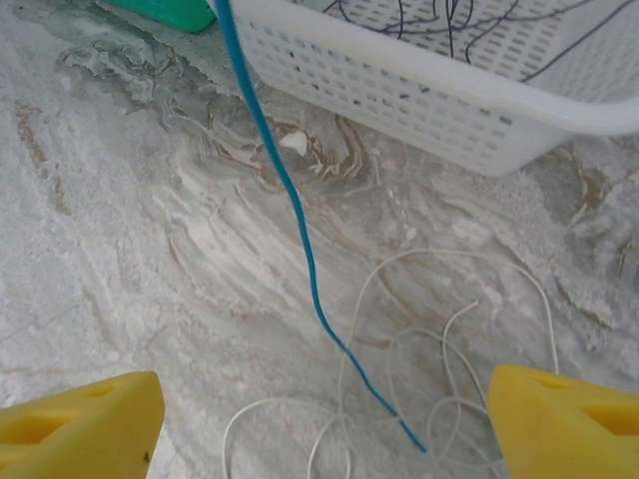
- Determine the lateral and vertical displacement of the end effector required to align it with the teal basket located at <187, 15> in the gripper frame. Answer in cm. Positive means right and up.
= [-10.6, 10.3]
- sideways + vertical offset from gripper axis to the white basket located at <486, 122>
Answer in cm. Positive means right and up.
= [8.1, 4.3]
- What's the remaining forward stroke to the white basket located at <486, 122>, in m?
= 0.128
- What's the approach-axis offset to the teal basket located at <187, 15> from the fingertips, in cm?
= 28.6
